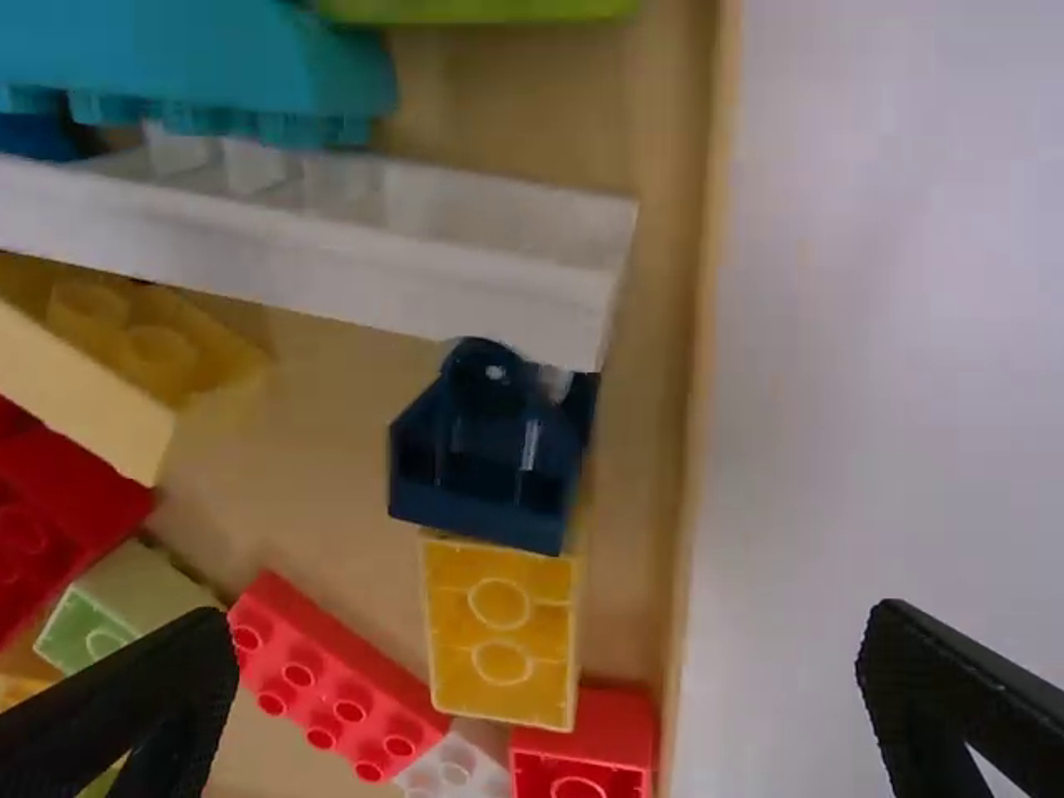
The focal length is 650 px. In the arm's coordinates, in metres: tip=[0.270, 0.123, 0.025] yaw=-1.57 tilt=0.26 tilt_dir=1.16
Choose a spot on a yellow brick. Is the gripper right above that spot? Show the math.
Yellow brick: pixel (501, 640)
Spot straight below the gripper: (588, 527)
Error right in the picture: about -0.017 m
Error up in the picture: about -0.029 m
Picture right, in the arm's axes = (cos(yaw), sin(yaw)) = (cos(-1.57), sin(-1.57)) = (0.001, -1.000)
Picture up, in the arm's axes = (-sin(yaw), cos(yaw)) = (1.000, 0.001)
Move = error right * picture right + error up * picture up = -0.017 * (0.001, -1.000) + (-0.029) * (1.000, 0.001) = (-0.029, 0.017) m
New position = tip + move = (0.270, 0.123) + (-0.029, 0.017) = (0.241, 0.140) m
Distance to move = sqrt((-0.029)^2 + 0.017^2) = 0.034 m
Lined up (within 0.02 m)? 0.034 >= 0.02, so no
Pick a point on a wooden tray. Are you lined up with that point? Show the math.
Wooden tray: pixel (690, 484)
Spot straight below the gripper: (588, 527)
Error right in the picture: about 0.019 m
Error up in the picture: about 0.002 m
Picture right, in the arm's axes = (cos(yaw), sin(yaw)) = (cos(-1.57), sin(-1.57)) = (0.001, -1.000)
Picture up, in the arm's axes = (-sin(yaw), cos(yaw)) = (1.000, 0.001)
Move = error right * picture right + error up * picture up = 0.019 * (0.001, -1.000) + 0.002 * (1.000, 0.001) = (0.002, -0.019) m
New position = tip + move = (0.270, 0.123) + (0.002, -0.019) = (0.272, 0.104) m
Distance to move = sqrt(0.002^2 + (-0.019)^2) = 0.019 m
Lined up (within 0.02 m)? 0.019 < 0.02, so yes
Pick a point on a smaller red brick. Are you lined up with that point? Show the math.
Smaller red brick: pixel (584, 747)
Spot straight below the gripper: (588, 527)
Error right in the picture: about 0.000 m
Error up in the picture: about -0.060 m
Picture right, in the arm's axes = (cos(yaw), sin(yaw)) = (cos(-1.57), sin(-1.57)) = (0.001, -1.000)
Picture up, in the arm's axes = (-sin(yaw), cos(yaw)) = (1.000, 0.001)
Move = error right * picture right + error up * picture up = 0.000 * (0.001, -1.000) + (-0.060) * (1.000, 0.001) = (-0.060, 0.000) m
New position = tip + move = (0.270, 0.123) + (-0.060, 0.000) = (0.210, 0.123) m
Distance to move = sqrt((-0.060)^2 + 0.000^2) = 0.060 m
Lined up (within 0.02 m)? 0.060 >= 0.02, so no
